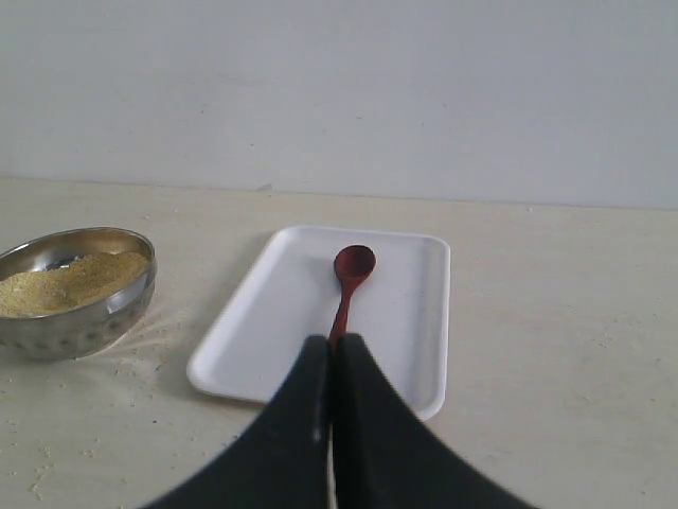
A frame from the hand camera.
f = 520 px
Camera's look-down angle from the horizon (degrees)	31
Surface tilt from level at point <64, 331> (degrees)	78
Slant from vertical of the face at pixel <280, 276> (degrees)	89
